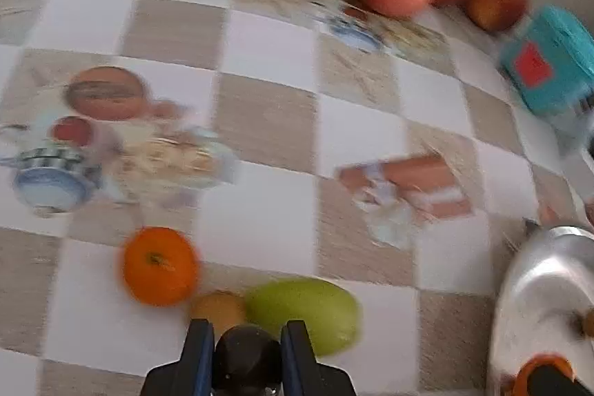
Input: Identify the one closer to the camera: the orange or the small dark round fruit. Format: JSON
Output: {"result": "small dark round fruit"}
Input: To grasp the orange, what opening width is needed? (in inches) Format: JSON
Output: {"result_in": 1.4}
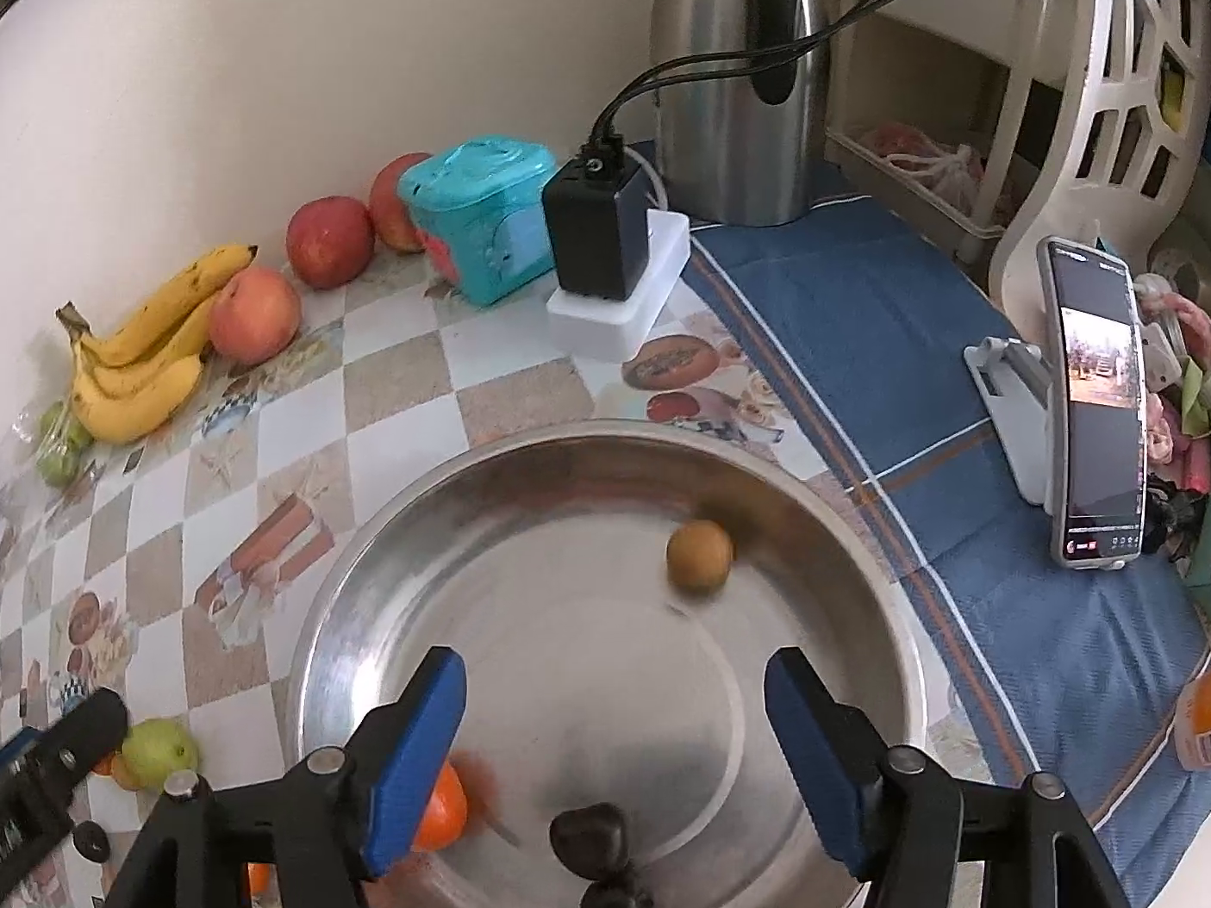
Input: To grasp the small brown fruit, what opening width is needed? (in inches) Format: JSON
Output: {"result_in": 1.1}
